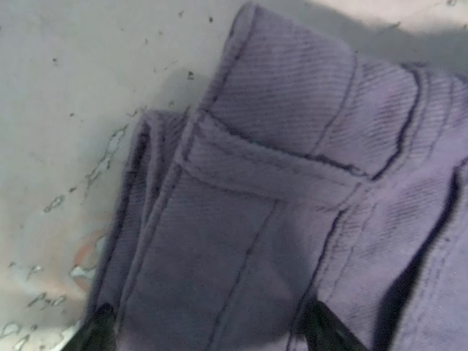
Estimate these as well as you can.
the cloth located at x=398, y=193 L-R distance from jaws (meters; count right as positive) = +0.062
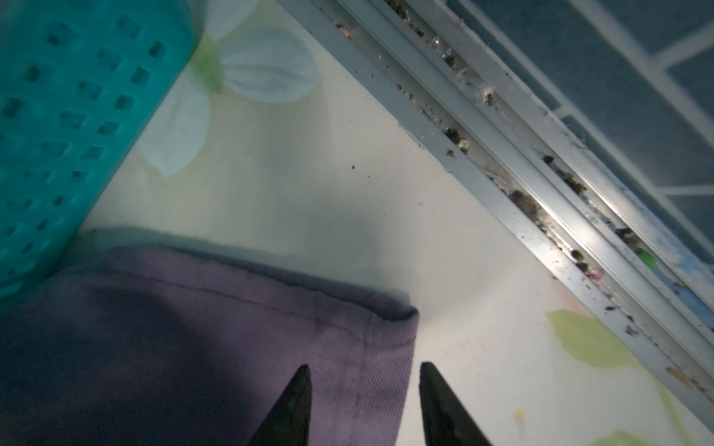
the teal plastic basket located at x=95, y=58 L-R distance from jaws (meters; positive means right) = -0.082
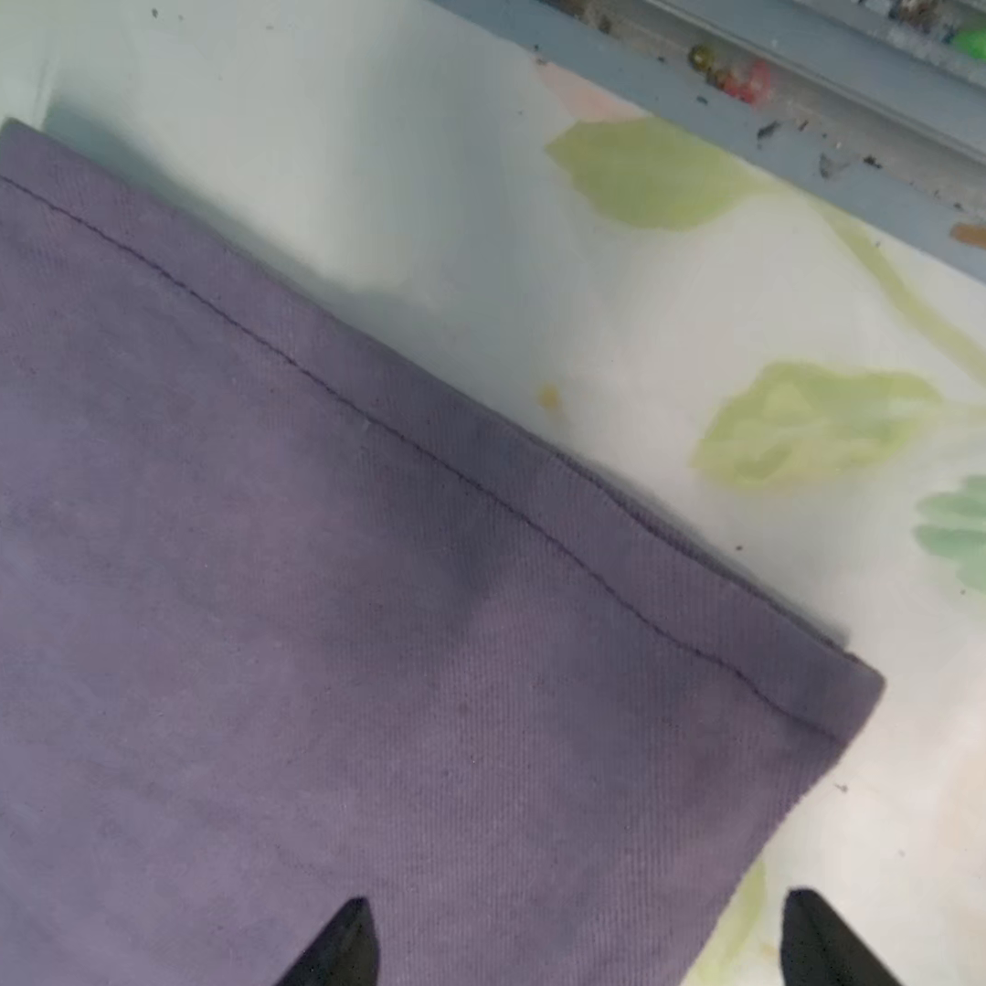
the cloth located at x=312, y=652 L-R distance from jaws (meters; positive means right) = -0.062
